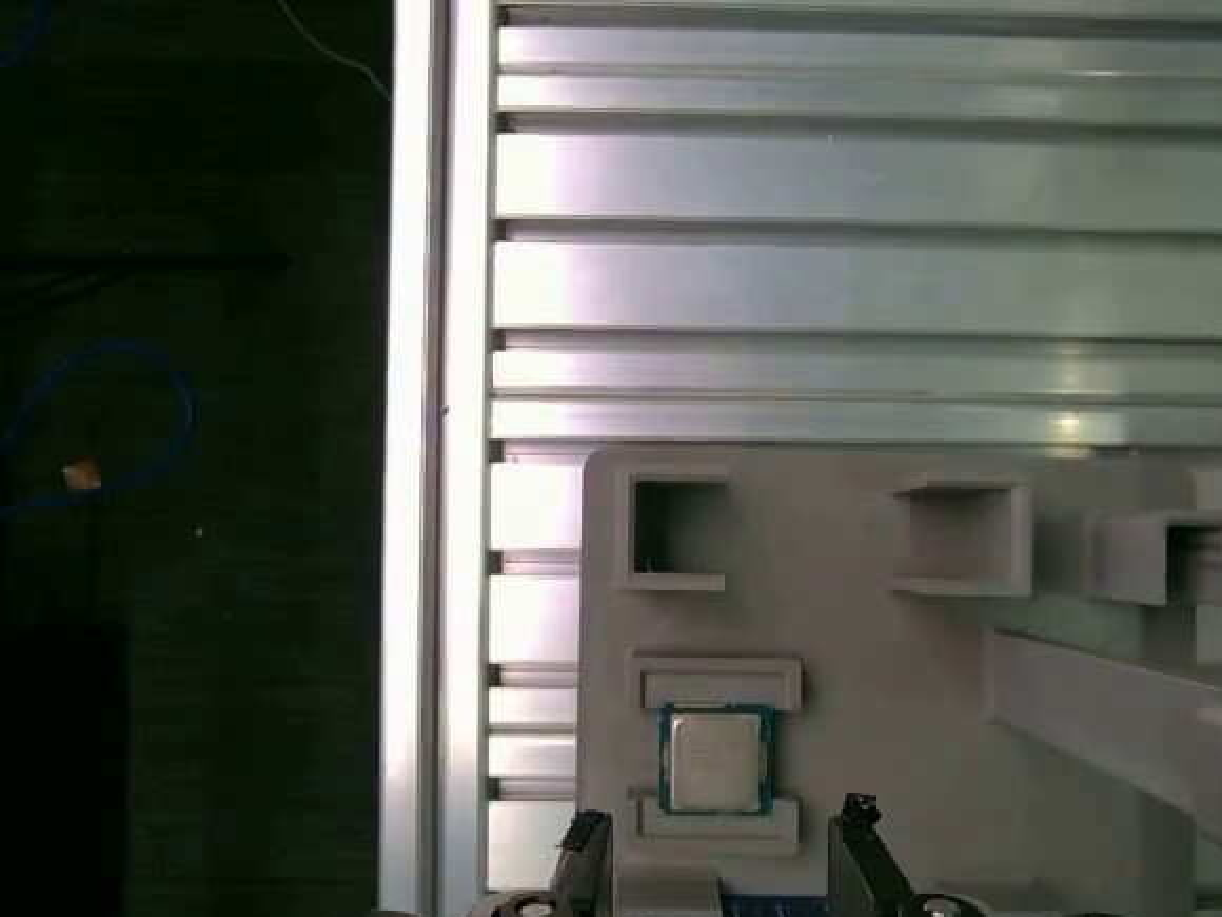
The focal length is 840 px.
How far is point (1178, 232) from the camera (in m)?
0.31
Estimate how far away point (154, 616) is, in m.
1.15
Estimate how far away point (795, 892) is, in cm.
29.0
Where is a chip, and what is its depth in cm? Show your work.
Position in the image: (713, 747)
Endpoints: (662, 758), (770, 758)
Apparent span = 770 - 662 = 108 px
Physical span: about 3.6 cm
Distance from the camera = focal length * physical span / apparent span = 840 * 3.6 / 108 = 28.0 cm
